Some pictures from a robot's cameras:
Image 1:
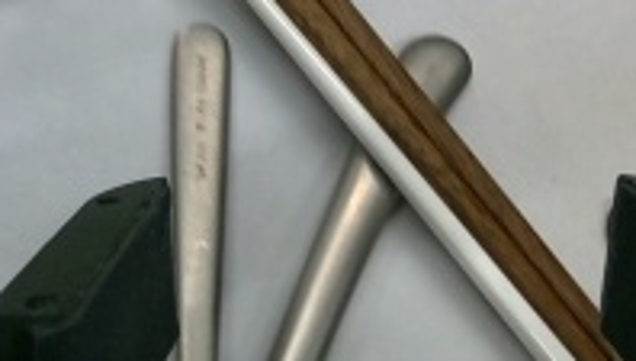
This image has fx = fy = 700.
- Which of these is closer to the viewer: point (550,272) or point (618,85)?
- point (550,272)
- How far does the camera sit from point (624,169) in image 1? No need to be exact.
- about 183 mm
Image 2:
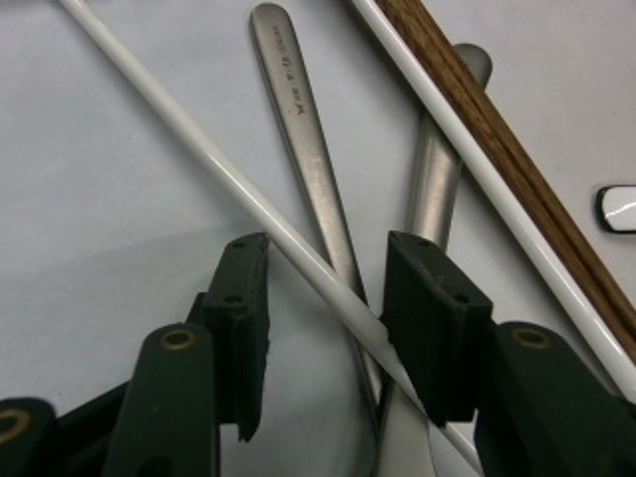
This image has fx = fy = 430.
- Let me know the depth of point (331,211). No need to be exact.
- about 119 mm
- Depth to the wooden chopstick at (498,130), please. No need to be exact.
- about 134 mm
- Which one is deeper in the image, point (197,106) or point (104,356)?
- point (197,106)
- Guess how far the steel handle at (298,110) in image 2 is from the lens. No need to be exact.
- about 125 mm
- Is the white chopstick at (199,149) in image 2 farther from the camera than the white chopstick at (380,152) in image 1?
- no
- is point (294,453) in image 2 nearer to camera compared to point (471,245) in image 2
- yes
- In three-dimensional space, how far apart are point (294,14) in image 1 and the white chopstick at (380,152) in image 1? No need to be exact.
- about 37 mm
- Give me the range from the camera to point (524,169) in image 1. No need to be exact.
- about 176 mm
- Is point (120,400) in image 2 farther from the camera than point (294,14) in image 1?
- no
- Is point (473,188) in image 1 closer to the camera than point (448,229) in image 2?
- no
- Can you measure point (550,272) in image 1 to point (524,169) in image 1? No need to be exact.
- about 29 mm
